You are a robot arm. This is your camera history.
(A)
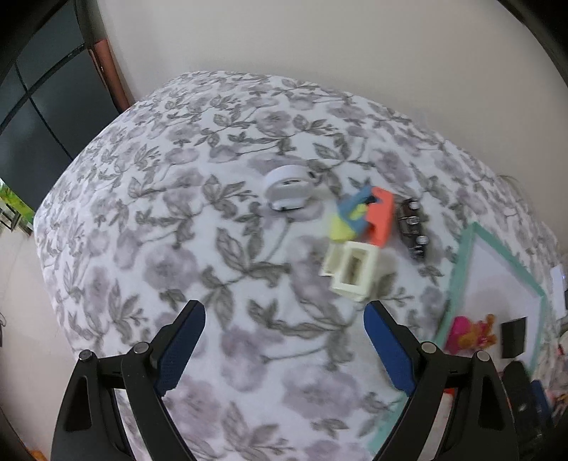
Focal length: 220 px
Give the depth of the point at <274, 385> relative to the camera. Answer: Its depth is about 17.3 cm.
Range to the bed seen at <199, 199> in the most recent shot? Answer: Estimated at 26.6 cm.
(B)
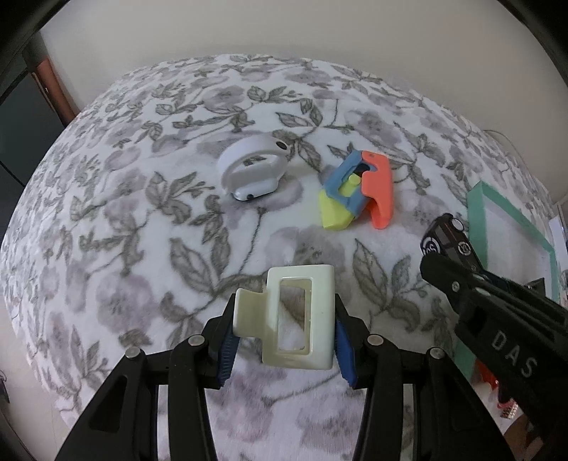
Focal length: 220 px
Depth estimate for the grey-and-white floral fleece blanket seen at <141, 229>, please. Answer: Roughly 17.5 cm from the viewpoint.
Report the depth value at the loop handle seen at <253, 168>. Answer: Approximately 18.5 cm.
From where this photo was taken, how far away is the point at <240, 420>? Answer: The point at <240, 420> sits about 11.9 cm away.
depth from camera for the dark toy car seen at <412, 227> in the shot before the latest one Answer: I'd estimate 20.7 cm.
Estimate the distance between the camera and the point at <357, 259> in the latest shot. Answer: I'd say 16.5 cm.
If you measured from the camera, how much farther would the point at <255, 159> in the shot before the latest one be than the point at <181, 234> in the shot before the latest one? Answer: It's 4.7 cm deeper.
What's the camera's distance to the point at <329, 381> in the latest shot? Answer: About 13.1 cm from the camera.
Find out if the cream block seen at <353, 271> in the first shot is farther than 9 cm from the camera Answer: Yes
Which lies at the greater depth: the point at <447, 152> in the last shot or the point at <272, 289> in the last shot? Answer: Probably the point at <447, 152> in the last shot.
